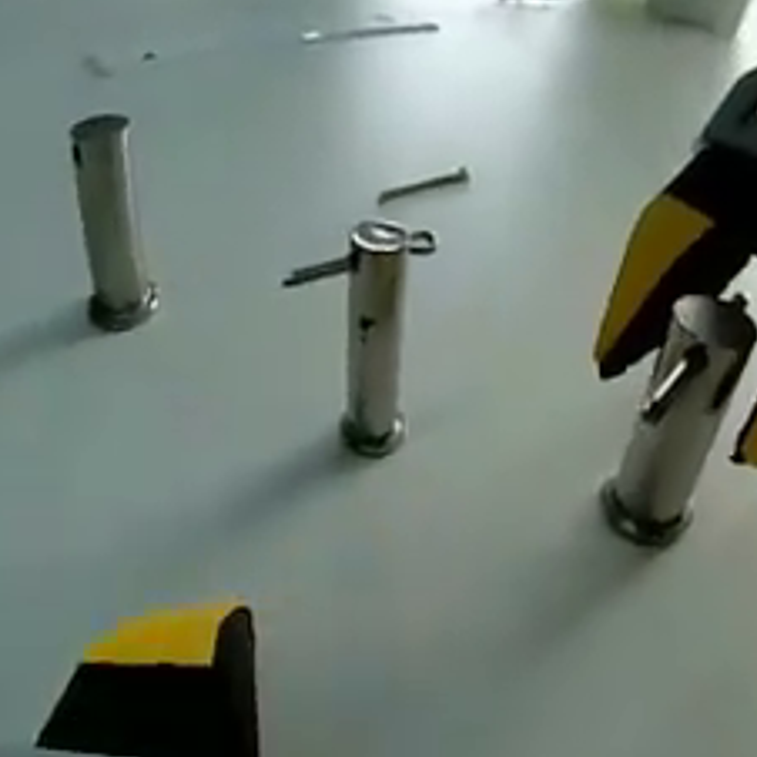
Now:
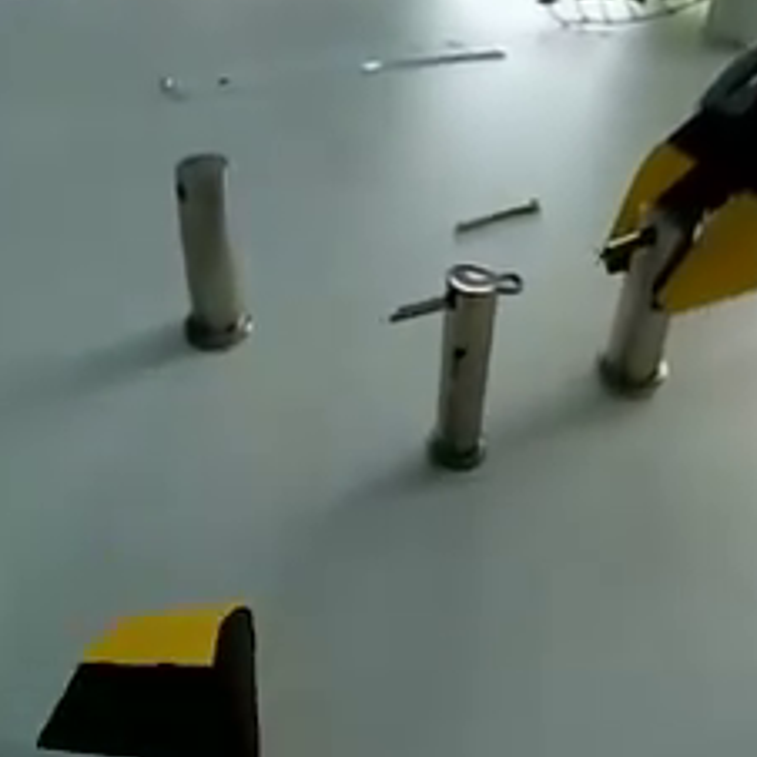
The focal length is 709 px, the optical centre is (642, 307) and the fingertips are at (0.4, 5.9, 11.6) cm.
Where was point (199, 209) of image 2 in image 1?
[96, 173]
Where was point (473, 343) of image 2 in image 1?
[383, 311]
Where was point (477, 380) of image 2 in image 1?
[388, 354]
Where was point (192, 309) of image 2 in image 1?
[94, 286]
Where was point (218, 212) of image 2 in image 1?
[116, 176]
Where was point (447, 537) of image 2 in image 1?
[364, 525]
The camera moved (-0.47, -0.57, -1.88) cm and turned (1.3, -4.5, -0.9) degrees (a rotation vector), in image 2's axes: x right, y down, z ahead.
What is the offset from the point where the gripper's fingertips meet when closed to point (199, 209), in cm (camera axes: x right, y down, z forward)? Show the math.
In image 1: (96, 173)
Lens distortion: too large to triangulate
Depth ≈ 18.9 cm
Right of the camera ≈ -13.9 cm
Down from the camera ≈ -3.1 cm
From the fingertips = (right, down, depth) - fingertips = (-13.9, -3.1, 18.9) - (0.4, 5.9, 11.6) = (-14.3, -9.0, 7.3) cm
Between the fingers? no
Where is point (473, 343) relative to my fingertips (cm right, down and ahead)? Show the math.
In image 1: (383, 311)
Lens distortion: too large to triangulate
Depth ≈ 18.0 cm
Right of the camera = (x - centre x) · depth / focal length = (473 - 642) · 18.0 / 709 = -4.3 cm
Down from the camera = (y - centre y) · depth / focal length = (343 - 307) · 18.0 / 709 = 0.9 cm
From the fingertips = (right, down, depth) - fingertips = (-4.3, 0.9, 18.0) - (0.4, 5.9, 11.6) = (-4.7, -5.0, 6.4) cm
Between the fingers? no
